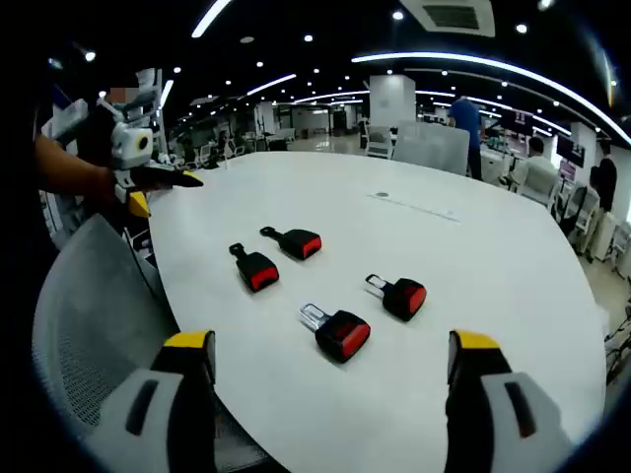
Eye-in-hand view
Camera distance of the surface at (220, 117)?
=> 520.5 cm
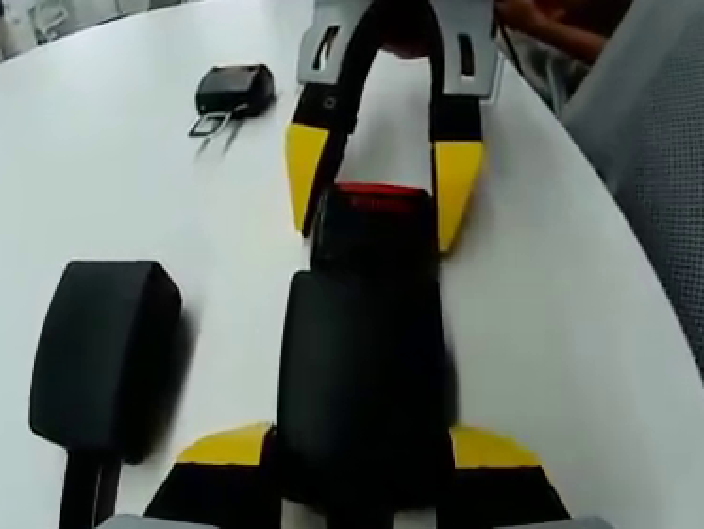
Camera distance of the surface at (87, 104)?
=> 29.2 cm
